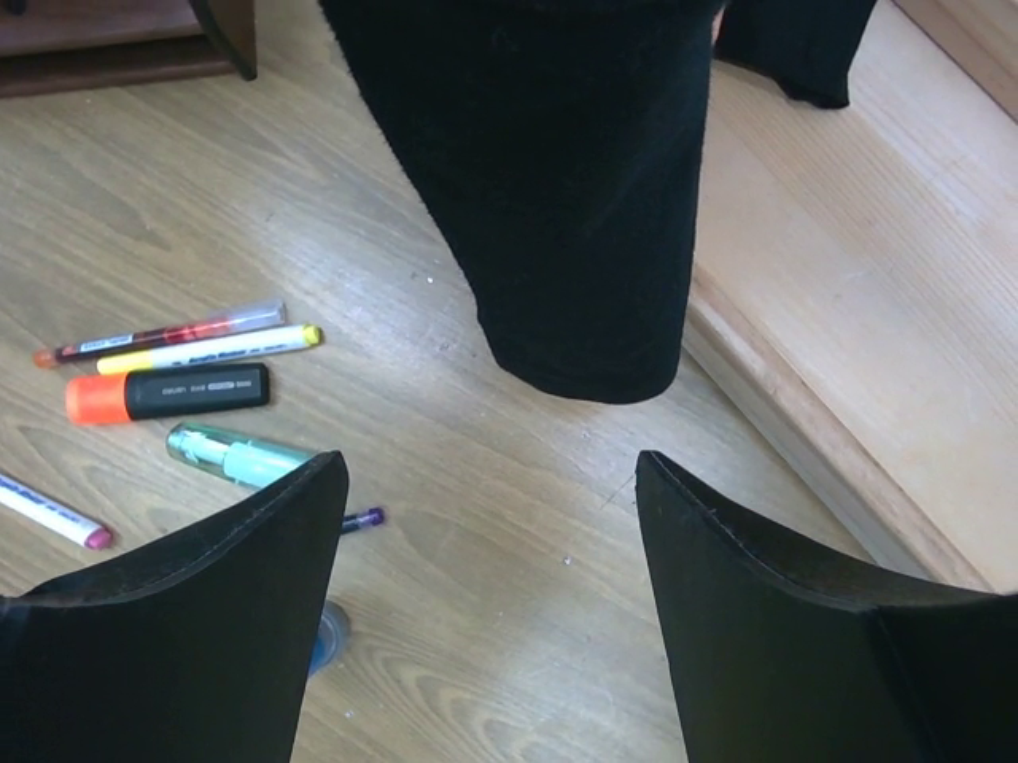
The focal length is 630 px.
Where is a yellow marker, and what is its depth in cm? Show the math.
Location: (288, 337)
Opposite edges: (99, 370), (322, 333)
Size in the image = √((322 - 99)² + (370 - 333)²) = 226 px
True size ≈ 12.5 cm
Distance = focal length · true size / size in the image = 630 · 12.5 / 226 = 34.8 cm
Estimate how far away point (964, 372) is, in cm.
33.2
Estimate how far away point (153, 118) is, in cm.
36.6
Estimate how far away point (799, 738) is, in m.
0.07
